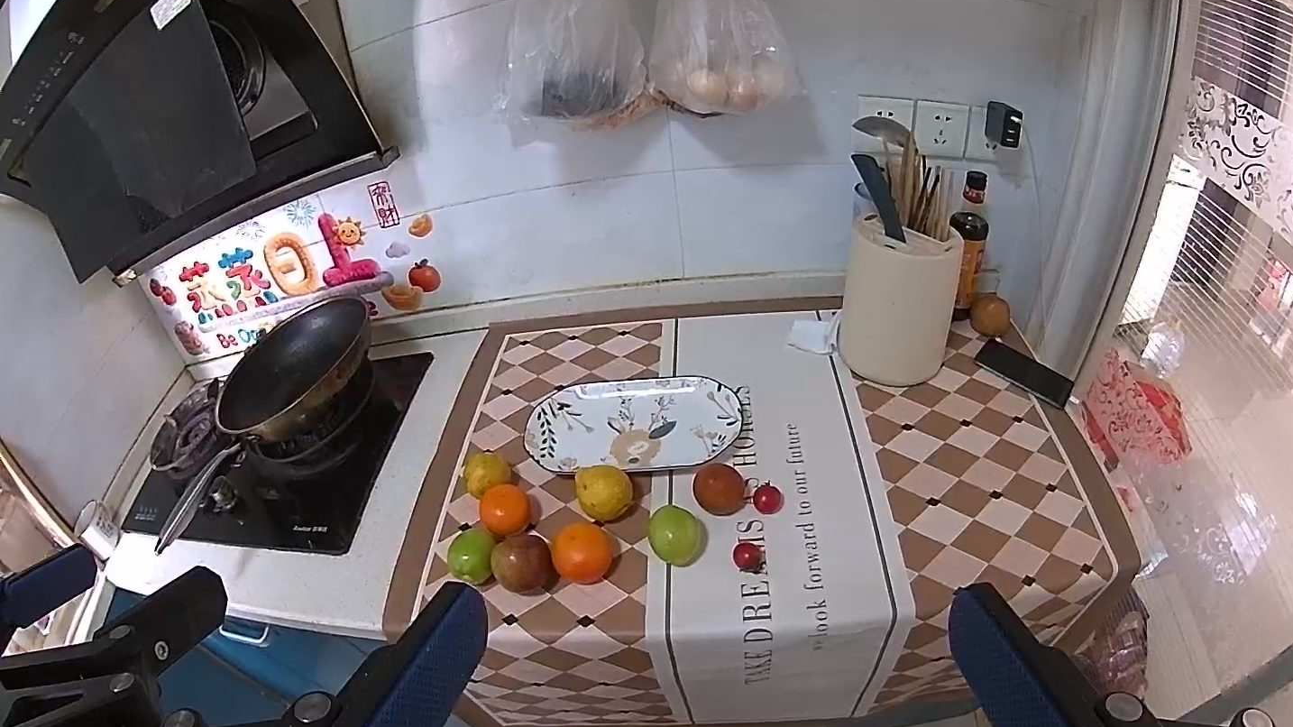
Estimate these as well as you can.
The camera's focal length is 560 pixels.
Q: Pushing the yellow fruit at pixel 603,488 away from the dark phone: left or right, camera view?
A: left
Q: Pulling a string tight with the yellow fruit at pixel 603,488 as the anchor and the black wok as the far end, which way does it stretch in the image, right or left?
A: left
Q: For an arm entering from the right edge of the camera's view, which of the dark phone or the black wok is first in line?
A: the dark phone
